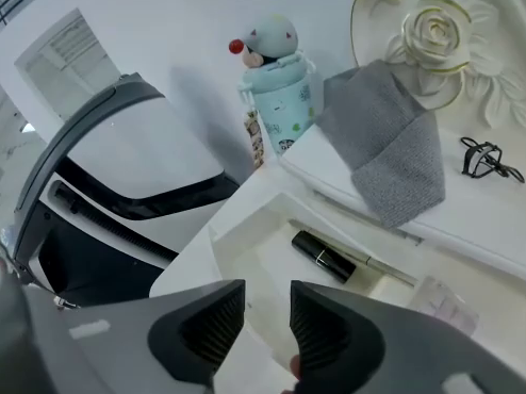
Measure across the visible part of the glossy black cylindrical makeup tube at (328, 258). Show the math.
Actual span ≈ 7.2 cm
Opposite edges: (296, 235), (350, 275)
Span in the image = √((350 - 296)² + (275 - 235)²) = 67 px
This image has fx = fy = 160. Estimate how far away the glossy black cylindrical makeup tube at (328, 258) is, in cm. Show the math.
Distance from the camera = focal length · actual span / span in the image = 160 · 7.2 / 67 = 17.2 cm
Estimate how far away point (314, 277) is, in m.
0.169
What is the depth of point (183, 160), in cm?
38.9
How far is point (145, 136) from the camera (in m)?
0.294
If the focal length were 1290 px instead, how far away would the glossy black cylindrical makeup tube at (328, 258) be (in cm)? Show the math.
Distance from the camera = focal length · actual span / span in the image = 1290 · 7.2 / 67 = 138.6 cm
